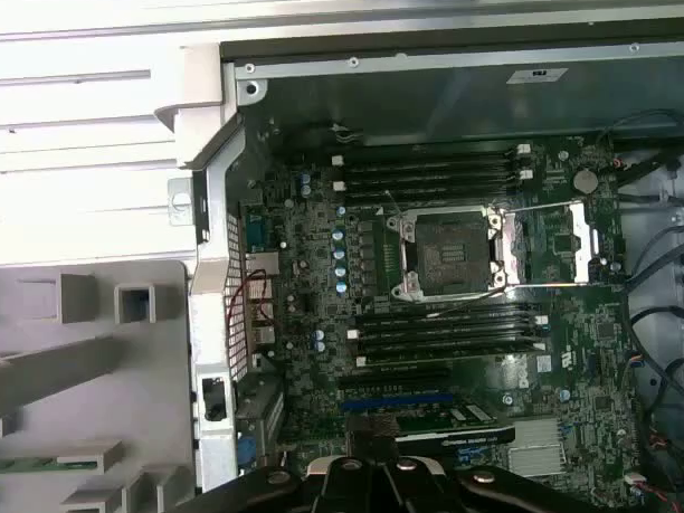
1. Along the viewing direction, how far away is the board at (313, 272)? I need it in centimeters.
Around 35.6cm.
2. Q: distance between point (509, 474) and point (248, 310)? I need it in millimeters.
Around 249mm.
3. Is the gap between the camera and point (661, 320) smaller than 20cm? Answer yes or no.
No.
